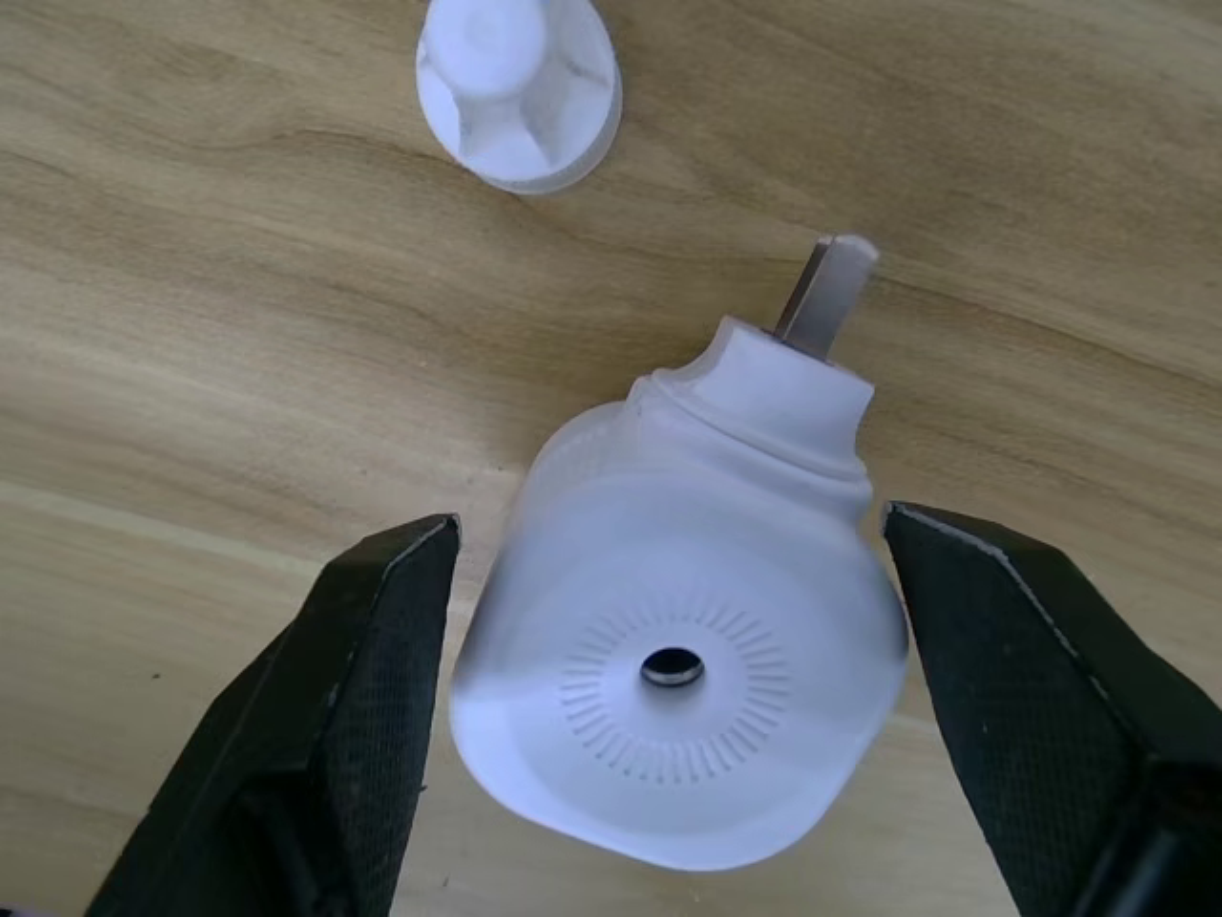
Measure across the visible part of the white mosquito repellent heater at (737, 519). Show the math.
Actual size ≈ 8.3 cm
Endpoints: (611, 849), (845, 237)
Size in pixels = √((845 − 611)² + (849 − 237)²) = 655 px
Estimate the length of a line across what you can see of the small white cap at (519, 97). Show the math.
Actual size ≈ 2.6 cm
Endpoints: (419, 97), (621, 97)
Size in pixels = 621 − 419 = 202 px
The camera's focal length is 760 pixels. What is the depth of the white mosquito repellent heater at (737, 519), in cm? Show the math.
Distance = focal length × actual size ÷ size in pixels = 760 × 8.3 ÷ 655 = 9.6 cm
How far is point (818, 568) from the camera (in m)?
0.085
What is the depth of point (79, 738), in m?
0.147
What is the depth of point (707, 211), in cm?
11.1
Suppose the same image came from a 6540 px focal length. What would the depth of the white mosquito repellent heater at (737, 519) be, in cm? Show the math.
Distance = focal length × actual size ÷ size in pixels = 6540 × 8.3 ÷ 655 = 82.9 cm
